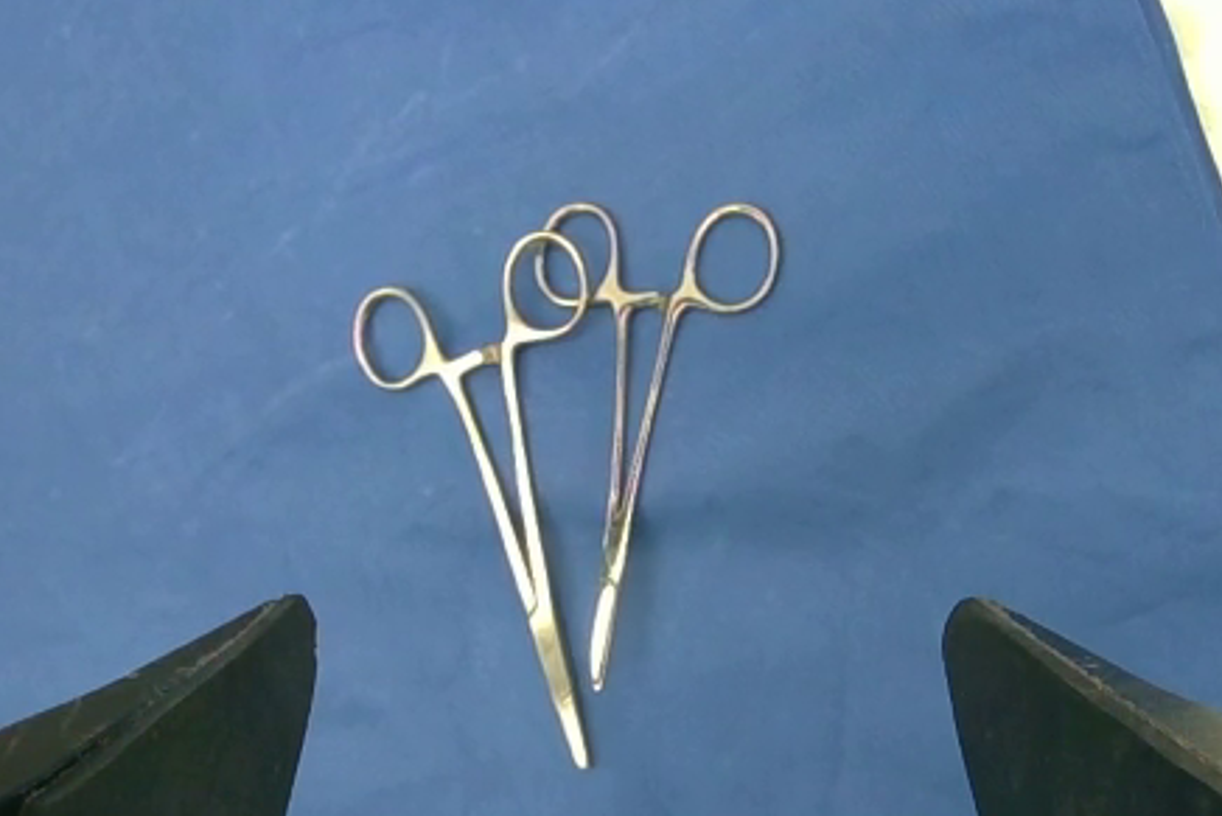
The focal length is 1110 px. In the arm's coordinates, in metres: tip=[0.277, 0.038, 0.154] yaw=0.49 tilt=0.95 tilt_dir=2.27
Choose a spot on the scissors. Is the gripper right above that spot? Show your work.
Scissors: at (438, 365)
Where the gripper would land: (786, 588)
Offset right in the picture ≈ -0.093 m
Offset up in the picture ≈ 0.060 m
Picture right, in the arm's axes = (cos(yaw), sin(yaw)) = (cos(0.49), sin(0.49)) = (0.882, 0.471)
Picture up, in the arm's axes = (-sin(yaw), cos(yaw)) = (-0.471, 0.882)
Move = offset right * picture right + offset up * picture up = -0.093 * (0.882, 0.471) + 0.060 * (-0.471, 0.882) = (-0.110, 0.009) m
Goal = tip + move = (0.277, 0.038) + (-0.110, 0.009) = (0.167, 0.047) m
Distance to move = sqrt((-0.110)^2 + 0.009^2) = 0.110 m
Lined up (within 0.02 m)? 0.110 >= 0.02, so no
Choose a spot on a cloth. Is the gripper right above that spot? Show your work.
Cloth: at (107, 91)
Where the gripper would land: (786, 588)
Offset right in the picture ≈ -0.205 m
Offset up in the picture ≈ 0.150 m
Picture right, in the arm's axes = (cos(yaw), sin(yaw)) = (cos(0.49), sin(0.49)) = (0.882, 0.471)
Picture up, in the arm's axes = (-sin(yaw), cos(yaw)) = (-0.471, 0.882)
Move = offset right * picture right + offset up * picture up = -0.205 * (0.882, 0.471) + 0.150 * (-0.471, 0.882) = (-0.251, 0.036) m
Goal = tip + move = (0.277, 0.038) + (-0.251, 0.036) = (0.026, 0.074) m
Distance to move = sqrt((-0.251)^2 + 0.036^2) = 0.254 m
Lined up (within 0.02 m)? 0.254 >= 0.02, so no
